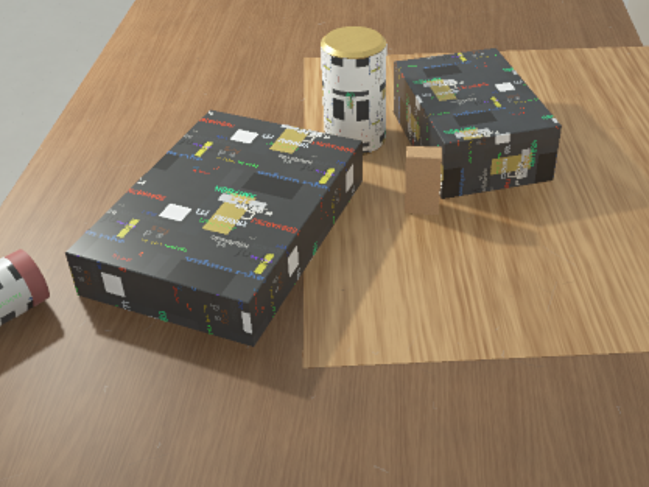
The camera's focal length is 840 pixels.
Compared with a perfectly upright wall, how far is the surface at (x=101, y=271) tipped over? 1°
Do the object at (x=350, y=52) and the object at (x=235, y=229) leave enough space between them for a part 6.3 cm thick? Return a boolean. False
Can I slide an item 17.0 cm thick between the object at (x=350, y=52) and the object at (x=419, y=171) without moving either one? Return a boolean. False
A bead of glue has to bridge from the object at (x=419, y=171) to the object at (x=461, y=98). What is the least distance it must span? 0.6 cm
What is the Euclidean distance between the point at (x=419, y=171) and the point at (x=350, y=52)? 14.0 cm
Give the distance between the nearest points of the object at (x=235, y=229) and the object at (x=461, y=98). 6.7 cm
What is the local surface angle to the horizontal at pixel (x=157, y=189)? 0°
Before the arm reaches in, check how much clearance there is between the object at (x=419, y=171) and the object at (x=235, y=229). 5.2 cm
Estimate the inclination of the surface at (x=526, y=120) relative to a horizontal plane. 0°
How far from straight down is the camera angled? 50°
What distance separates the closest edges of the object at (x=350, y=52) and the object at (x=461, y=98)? 2.3 cm
